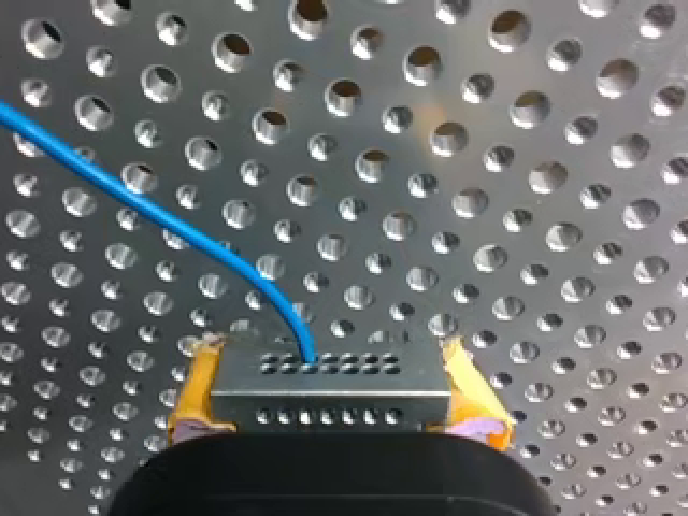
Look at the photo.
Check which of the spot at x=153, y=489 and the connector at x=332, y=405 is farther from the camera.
The connector at x=332, y=405.
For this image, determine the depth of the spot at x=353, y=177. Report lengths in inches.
6.8 inches.
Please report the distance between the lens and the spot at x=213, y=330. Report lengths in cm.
20.8 centimeters.
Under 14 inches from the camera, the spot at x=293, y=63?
Yes.
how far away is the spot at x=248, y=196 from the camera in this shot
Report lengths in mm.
177 millimeters.
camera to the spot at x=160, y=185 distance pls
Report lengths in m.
0.175 meters.
